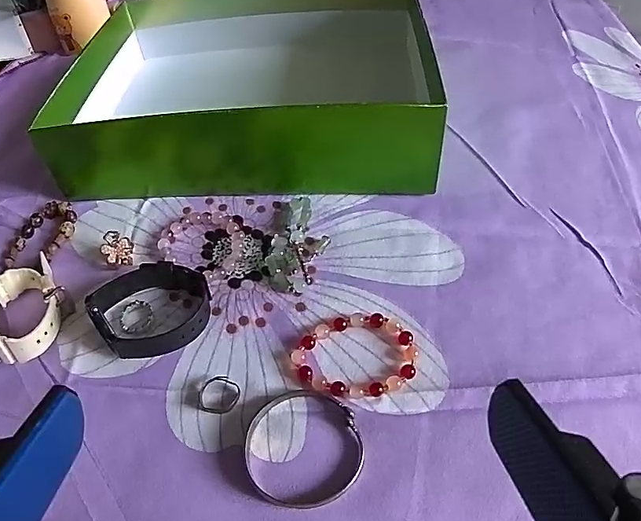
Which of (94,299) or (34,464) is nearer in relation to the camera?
(34,464)

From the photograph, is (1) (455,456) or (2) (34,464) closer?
(2) (34,464)

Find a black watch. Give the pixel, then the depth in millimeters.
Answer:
[147,315], 275 millimeters

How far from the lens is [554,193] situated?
0.312 meters

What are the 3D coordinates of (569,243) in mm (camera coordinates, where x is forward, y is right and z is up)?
(286, 163, 10)

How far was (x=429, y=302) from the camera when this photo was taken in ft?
0.885

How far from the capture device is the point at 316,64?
415mm

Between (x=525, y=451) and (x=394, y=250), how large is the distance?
0.680ft

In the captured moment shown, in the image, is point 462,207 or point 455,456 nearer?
point 455,456

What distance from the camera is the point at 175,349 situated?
25.4 centimetres

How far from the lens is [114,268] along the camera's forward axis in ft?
0.973

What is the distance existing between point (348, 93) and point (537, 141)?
15.9cm

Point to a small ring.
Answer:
(217, 394)

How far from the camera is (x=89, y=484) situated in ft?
0.698

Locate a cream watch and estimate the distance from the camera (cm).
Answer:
[12, 315], 27.6 cm

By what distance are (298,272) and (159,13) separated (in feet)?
1.007

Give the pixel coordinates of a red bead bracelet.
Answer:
(355, 355)

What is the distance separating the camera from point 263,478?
8.56 inches

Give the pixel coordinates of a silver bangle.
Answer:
[304, 457]

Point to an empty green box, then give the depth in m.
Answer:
(249, 147), 0.287 m

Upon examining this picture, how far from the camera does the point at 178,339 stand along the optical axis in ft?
0.822

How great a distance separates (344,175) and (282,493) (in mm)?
192

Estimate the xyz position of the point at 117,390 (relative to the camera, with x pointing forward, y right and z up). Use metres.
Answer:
(0.246, -0.112, -0.073)
